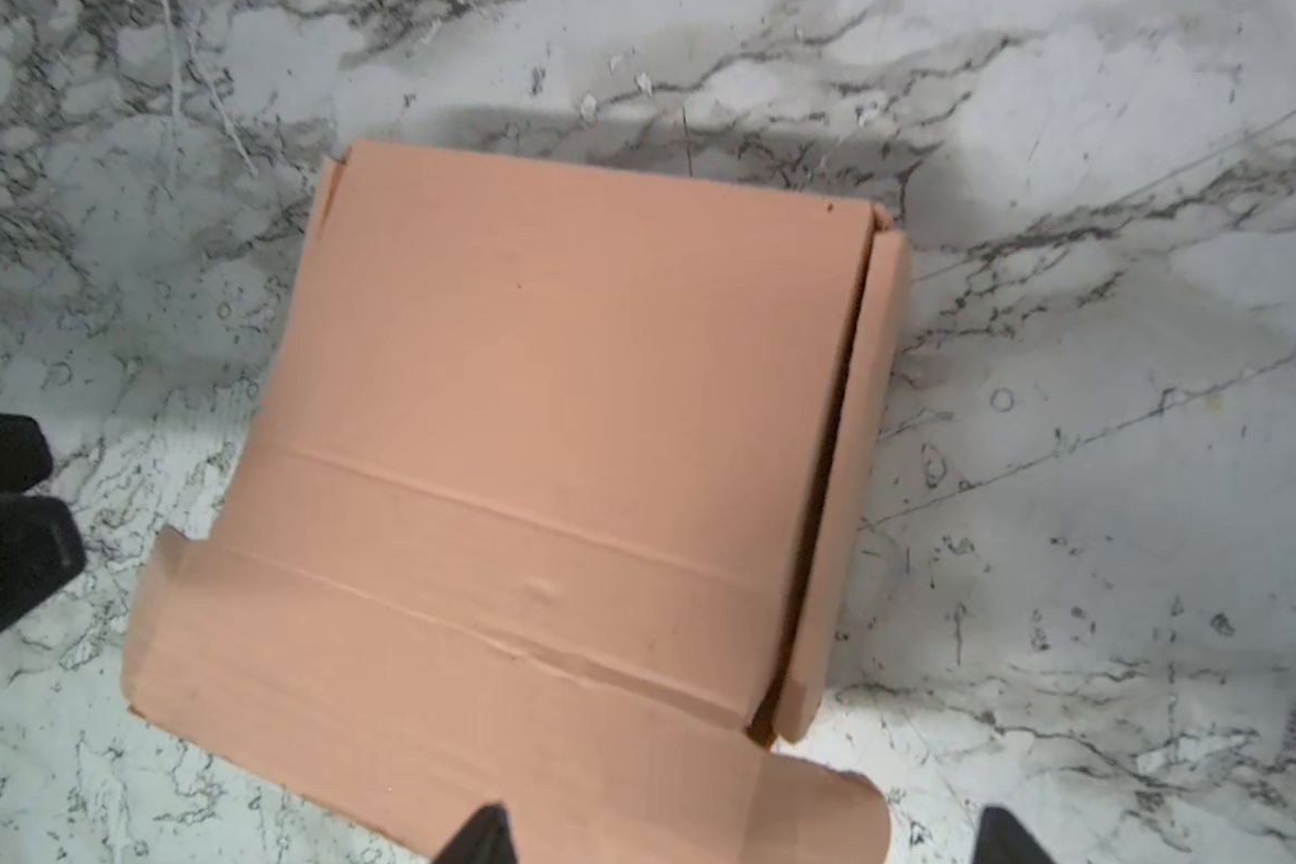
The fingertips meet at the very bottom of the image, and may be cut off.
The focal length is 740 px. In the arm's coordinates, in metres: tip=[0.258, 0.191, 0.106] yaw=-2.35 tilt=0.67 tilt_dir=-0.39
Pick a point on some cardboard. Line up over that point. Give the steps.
Cardboard: pixel (511, 588)
Spot straight below the gripper: (868, 711)
Error right in the image: about -0.064 m
Error up in the image: about 0.029 m
Image right, in the arm's axes = (cos(yaw), sin(yaw)) = (cos(-2.35), sin(-2.35)) = (-0.703, -0.711)
Image up, in the arm's axes = (-sin(yaw), cos(yaw)) = (0.711, -0.703)
Move = error right * image right + error up * image up = -0.064 * (-0.703, -0.711) + 0.029 * (0.711, -0.703) = (0.066, 0.025) m
Goal = tip + move = (0.258, 0.191) + (0.066, 0.025) = (0.324, 0.216) m
Distance to move = sqrt(0.066^2 + 0.025^2) = 0.071 m
Already lined up (within 0.02 m)? 0.071 >= 0.02, so no
